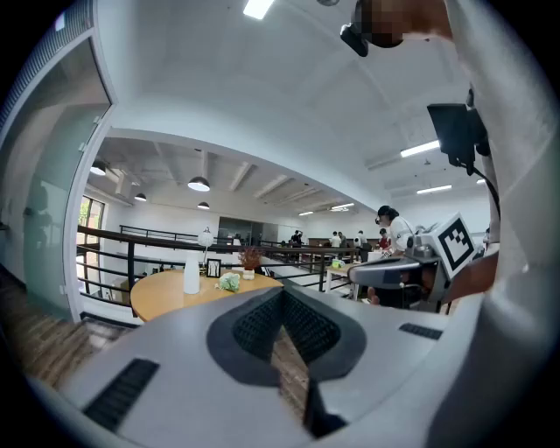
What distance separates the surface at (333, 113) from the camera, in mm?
2058 mm.
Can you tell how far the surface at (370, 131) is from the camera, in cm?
229.0 cm.
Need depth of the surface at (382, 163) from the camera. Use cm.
302.5 cm.
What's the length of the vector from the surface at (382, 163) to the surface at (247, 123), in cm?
371.1 cm.
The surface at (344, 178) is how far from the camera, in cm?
259.4 cm.
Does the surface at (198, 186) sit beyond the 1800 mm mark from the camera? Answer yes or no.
Yes.
